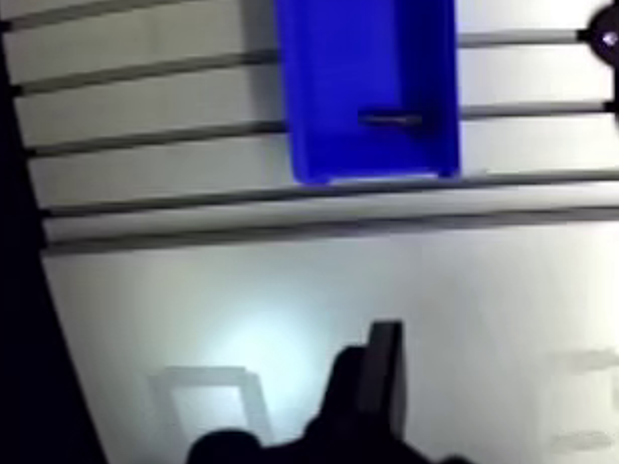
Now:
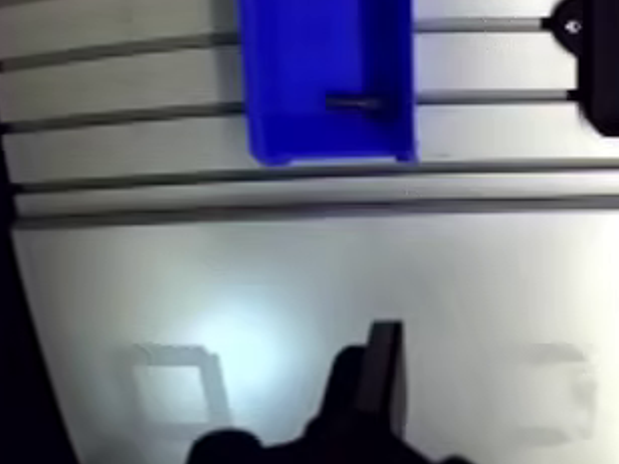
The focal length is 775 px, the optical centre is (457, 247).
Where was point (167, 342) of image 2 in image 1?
[205, 363]
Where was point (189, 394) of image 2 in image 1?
[229, 414]
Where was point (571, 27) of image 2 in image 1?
[608, 39]
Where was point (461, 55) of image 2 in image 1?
[497, 68]
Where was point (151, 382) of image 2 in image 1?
[190, 403]
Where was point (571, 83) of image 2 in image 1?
[608, 94]
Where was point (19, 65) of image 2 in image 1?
[42, 88]
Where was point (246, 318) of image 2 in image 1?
[285, 336]
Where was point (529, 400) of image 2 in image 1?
[569, 407]
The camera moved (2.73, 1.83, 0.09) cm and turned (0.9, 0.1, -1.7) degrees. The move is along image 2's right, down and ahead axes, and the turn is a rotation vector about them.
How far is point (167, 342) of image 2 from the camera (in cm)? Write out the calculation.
Same point in image 1: (205, 363)
Lens distortion: too large to triangulate
Estimated depth ≈ 58.0 cm
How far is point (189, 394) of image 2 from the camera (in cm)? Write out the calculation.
Same point in image 1: (229, 414)
Lens distortion: too large to triangulate
Estimated depth ≈ 60.0 cm
